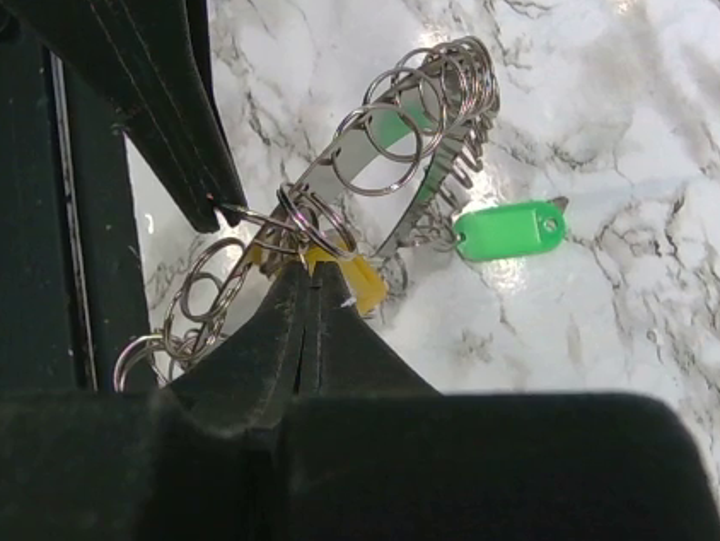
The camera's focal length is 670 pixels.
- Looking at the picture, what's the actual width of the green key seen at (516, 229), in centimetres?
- Looks like 2.3 centimetres.
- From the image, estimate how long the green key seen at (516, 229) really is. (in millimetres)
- I'd put the green key seen at (516, 229) at 46 millimetres.
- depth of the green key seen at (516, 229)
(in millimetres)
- It's 288 millimetres away.
